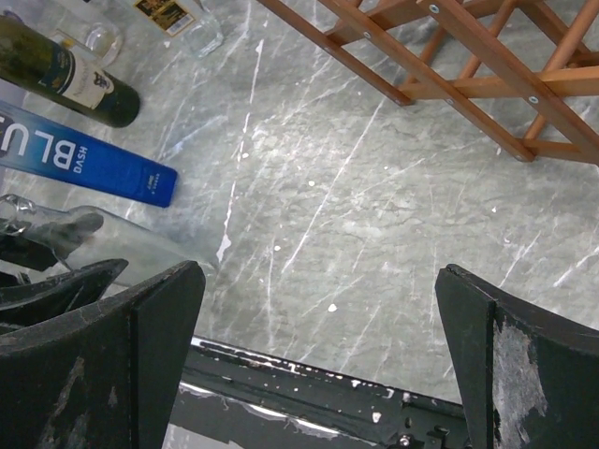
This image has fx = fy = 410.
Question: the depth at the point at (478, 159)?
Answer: 44.2 cm

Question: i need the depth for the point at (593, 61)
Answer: 37.9 cm

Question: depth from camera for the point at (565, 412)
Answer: 6.4 cm

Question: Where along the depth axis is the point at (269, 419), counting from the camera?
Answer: 49.5 cm

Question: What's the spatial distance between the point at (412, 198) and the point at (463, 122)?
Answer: 10.7 cm

